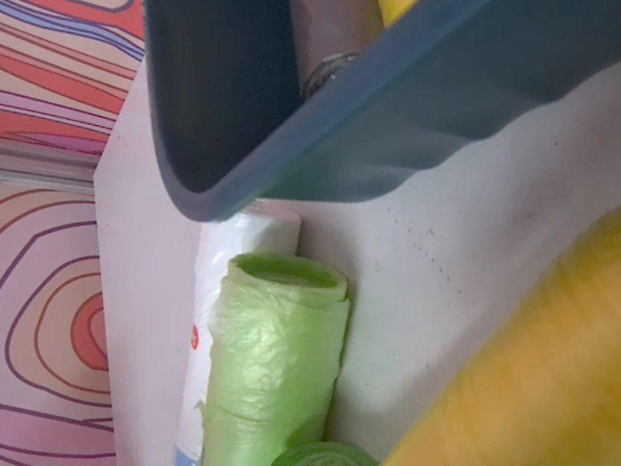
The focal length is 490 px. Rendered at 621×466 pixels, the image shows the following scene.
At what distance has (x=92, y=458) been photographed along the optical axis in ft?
1.97

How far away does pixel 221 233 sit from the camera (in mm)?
242

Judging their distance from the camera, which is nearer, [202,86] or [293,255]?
[202,86]

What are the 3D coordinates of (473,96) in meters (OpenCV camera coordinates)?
(0.037, -0.028, 0.109)

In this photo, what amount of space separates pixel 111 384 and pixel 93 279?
0.478ft

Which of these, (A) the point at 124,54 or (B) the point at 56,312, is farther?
(B) the point at 56,312

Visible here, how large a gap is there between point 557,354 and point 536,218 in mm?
65

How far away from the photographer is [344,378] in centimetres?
22.0

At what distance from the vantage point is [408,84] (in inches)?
3.64

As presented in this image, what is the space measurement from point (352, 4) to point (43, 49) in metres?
0.47

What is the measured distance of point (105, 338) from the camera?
0.66 meters

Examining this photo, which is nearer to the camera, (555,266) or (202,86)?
(555,266)

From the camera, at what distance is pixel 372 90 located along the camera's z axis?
0.307ft

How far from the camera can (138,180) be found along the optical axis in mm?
511

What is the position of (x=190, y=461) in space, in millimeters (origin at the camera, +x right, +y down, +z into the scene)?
(-57, 107, 255)

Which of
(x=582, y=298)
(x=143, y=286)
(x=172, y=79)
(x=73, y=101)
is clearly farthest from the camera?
(x=73, y=101)

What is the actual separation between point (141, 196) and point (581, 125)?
433 mm

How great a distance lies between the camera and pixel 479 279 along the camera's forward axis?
15.6 cm

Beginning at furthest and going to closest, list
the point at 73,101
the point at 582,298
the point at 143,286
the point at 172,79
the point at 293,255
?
the point at 73,101 > the point at 143,286 > the point at 293,255 > the point at 172,79 > the point at 582,298

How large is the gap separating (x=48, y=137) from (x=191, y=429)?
0.51m

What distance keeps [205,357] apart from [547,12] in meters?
0.21

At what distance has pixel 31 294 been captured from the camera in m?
0.65

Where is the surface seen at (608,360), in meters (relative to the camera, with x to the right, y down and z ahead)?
(0.053, 0.021, 0.075)
